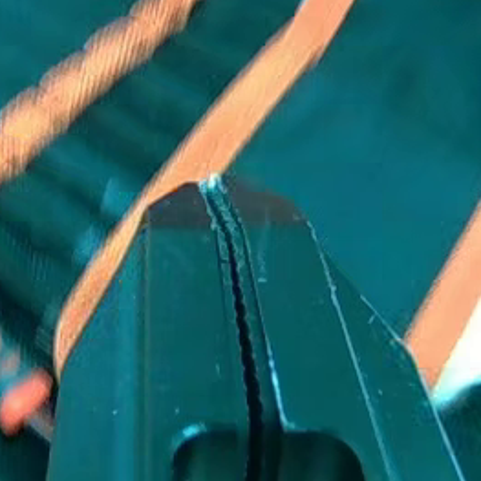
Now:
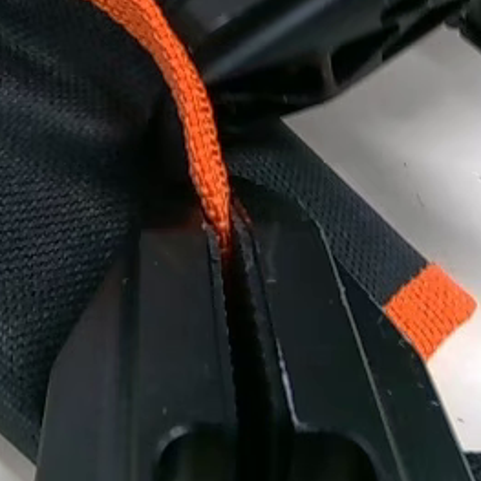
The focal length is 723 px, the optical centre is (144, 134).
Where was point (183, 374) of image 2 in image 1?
on the gripper
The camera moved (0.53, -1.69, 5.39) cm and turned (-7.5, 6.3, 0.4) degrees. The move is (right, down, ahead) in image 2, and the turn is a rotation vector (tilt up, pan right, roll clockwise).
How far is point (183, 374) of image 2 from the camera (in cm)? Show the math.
Same point in image 1: it moves with the camera, so can't triangulate
Depth by eye ≈ 6.1 cm
